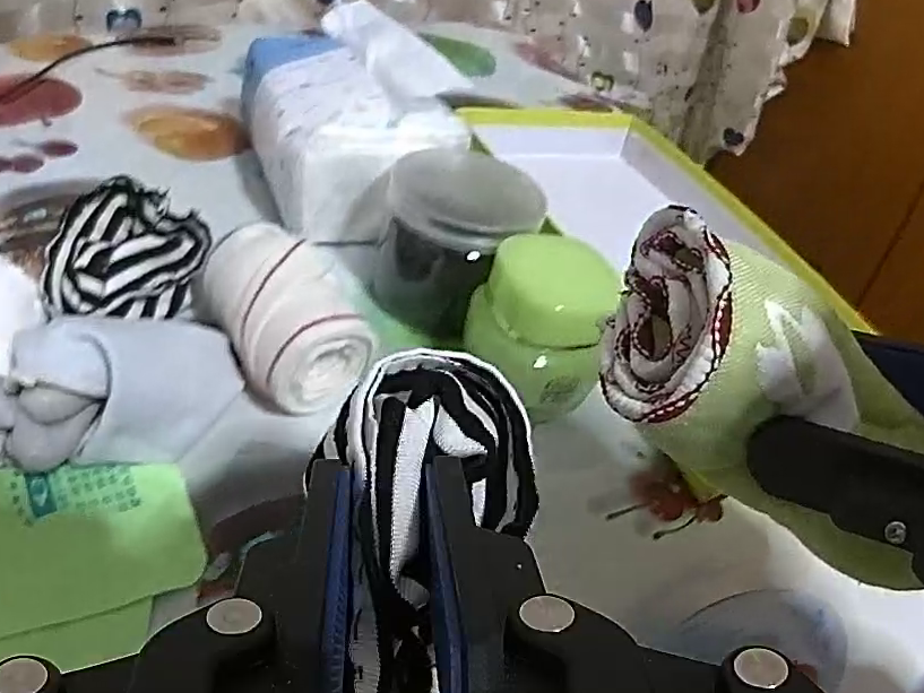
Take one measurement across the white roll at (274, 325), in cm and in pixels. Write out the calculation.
Actual span: about 4.6 cm
Opposite edges: (237, 352), (339, 279)
Span in pixels = sqrt((339 - 237)^2 + (352 - 279)^2) = 125 px
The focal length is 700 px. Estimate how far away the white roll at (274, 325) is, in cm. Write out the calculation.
Depth = focal length * actual span / span in pixels = 700 * 4.6 / 125 = 25.8 cm
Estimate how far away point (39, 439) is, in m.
0.193
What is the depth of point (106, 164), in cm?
37.6
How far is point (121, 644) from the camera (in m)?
0.176
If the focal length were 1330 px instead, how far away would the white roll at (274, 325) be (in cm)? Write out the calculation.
Depth = focal length * actual span / span in pixels = 1330 * 4.6 / 125 = 48.9 cm
